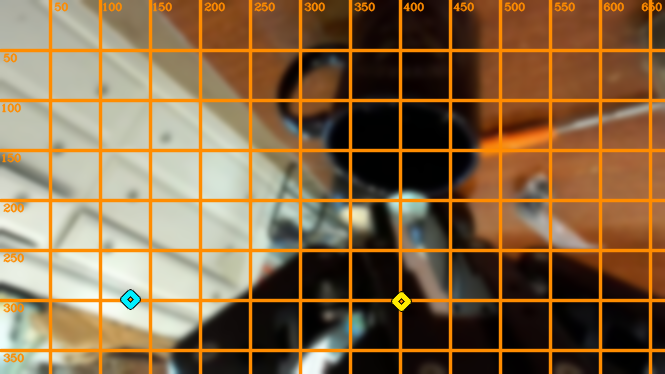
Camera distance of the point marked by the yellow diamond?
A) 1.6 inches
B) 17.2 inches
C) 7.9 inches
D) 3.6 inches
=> D
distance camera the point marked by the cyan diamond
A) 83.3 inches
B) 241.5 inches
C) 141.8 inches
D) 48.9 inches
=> D
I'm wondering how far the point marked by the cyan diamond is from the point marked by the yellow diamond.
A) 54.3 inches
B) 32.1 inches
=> A
